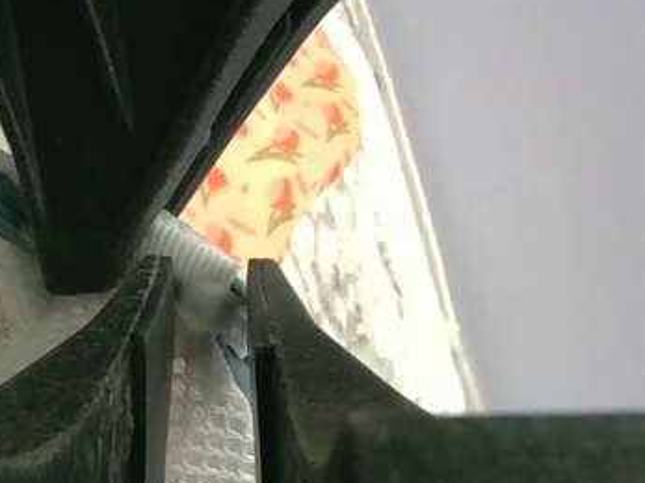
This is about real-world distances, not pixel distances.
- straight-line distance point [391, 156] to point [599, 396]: 27.3cm.
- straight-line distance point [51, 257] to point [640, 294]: 62.9cm.
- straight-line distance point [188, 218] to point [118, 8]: 33.3cm.
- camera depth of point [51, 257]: 14.9cm.
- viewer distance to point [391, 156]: 77.0cm.
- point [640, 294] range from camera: 69.5cm.
